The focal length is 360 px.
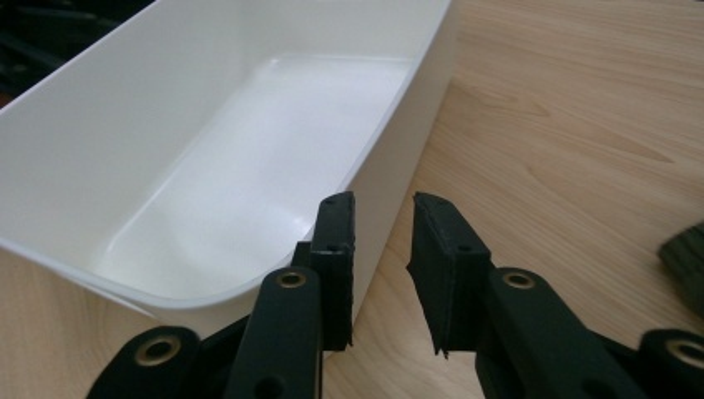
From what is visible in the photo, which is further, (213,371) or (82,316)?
(82,316)

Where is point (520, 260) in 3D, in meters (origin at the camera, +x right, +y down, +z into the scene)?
(0.087, 0.031, 0.184)

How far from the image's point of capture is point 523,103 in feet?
0.839

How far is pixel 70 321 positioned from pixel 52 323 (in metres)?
0.012

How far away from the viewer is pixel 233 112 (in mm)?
313

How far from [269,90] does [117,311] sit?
0.208 meters

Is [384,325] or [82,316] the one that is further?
[82,316]

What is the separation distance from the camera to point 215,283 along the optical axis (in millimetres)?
212

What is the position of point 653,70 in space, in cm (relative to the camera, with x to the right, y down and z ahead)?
(21.3, -9.0, 25.2)

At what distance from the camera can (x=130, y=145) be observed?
251 mm

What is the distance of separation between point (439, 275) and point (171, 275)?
196 mm

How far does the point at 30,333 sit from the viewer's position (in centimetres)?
21.3

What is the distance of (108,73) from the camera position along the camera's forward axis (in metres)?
0.232

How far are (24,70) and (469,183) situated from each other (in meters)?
0.288

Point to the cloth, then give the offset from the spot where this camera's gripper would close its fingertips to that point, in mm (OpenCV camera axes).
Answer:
(684, 256), offset (131, 18, 38)

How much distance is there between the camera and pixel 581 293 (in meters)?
0.168

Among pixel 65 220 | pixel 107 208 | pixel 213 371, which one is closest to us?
pixel 213 371

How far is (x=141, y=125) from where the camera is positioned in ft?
0.840
